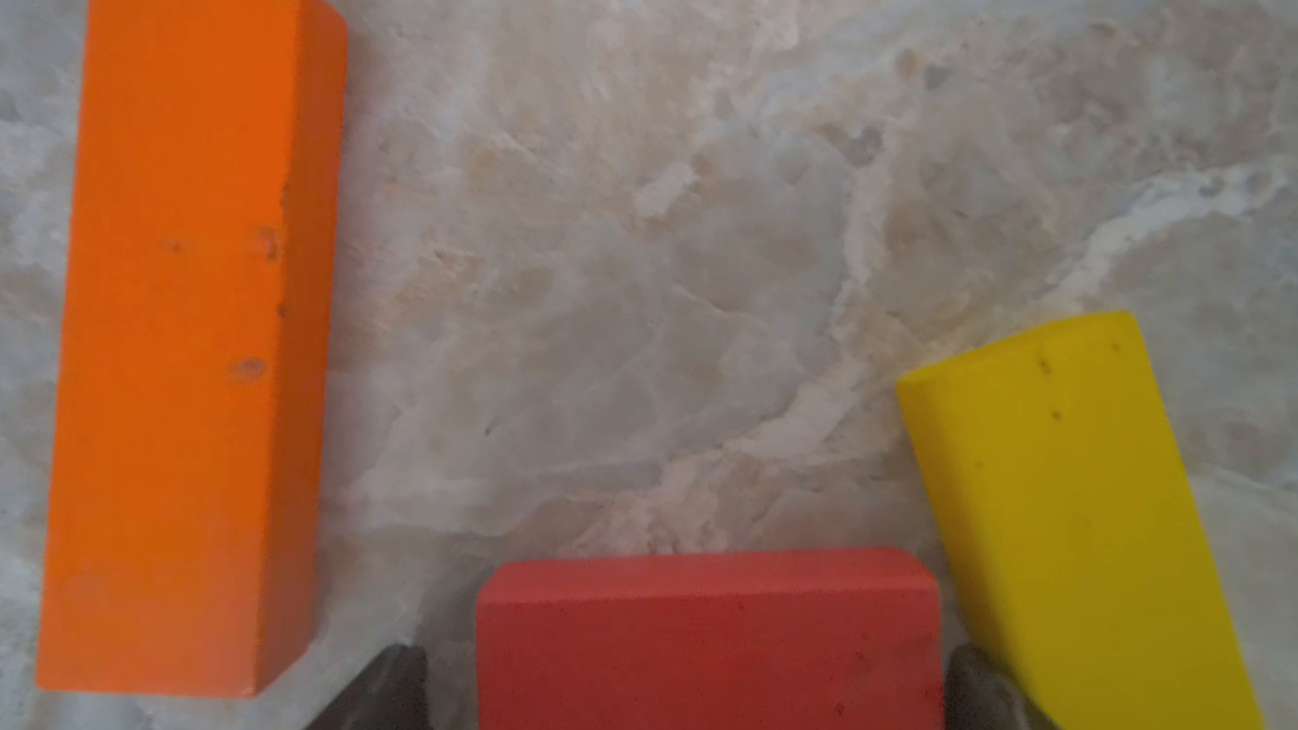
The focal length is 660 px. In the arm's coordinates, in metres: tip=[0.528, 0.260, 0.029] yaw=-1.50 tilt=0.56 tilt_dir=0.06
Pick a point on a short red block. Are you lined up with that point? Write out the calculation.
Short red block: pixel (711, 693)
Spot straight below the gripper: (680, 676)
Gap right in the picture ~ 0.004 m
Gap up in the picture ~ 0.002 m
Picture right, in the arm's axes = (cos(yaw), sin(yaw)) = (cos(-1.50), sin(-1.50)) = (0.071, -0.997)
Picture up, in the arm's axes = (-sin(yaw), cos(yaw)) = (0.997, 0.071)
Move = gap right * picture right + gap up * picture up = 0.004 * (0.071, -0.997) + 0.002 * (0.997, 0.071) = (0.002, -0.004) m
Target = tip + move = (0.528, 0.260) + (0.002, -0.004) = (0.530, 0.256) m
Distance to move = sqrt(0.002**2 + (-0.004)**2) = 0.004 m
Lined up (within 0.02 m)? 0.004 < 0.02, so yes
